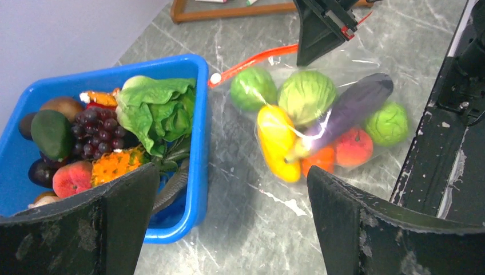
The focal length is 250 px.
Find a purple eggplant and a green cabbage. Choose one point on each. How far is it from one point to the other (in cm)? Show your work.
Purple eggplant: pixel (362, 99), depth ≈ 35.0 cm
Green cabbage: pixel (309, 89), depth ≈ 36.6 cm
Gap across the image ≈ 7.5 cm
Depth gap = 36.6 - 35.0 = 1.6 cm
Distance = √(gap across the image² + depth gap²) = √(7.5² + 1.6²) = 7.7 cm
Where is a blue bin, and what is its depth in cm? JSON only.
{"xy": [160, 233], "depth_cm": 31.2}
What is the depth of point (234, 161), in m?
0.469
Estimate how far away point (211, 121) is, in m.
0.514
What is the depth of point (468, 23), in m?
0.479
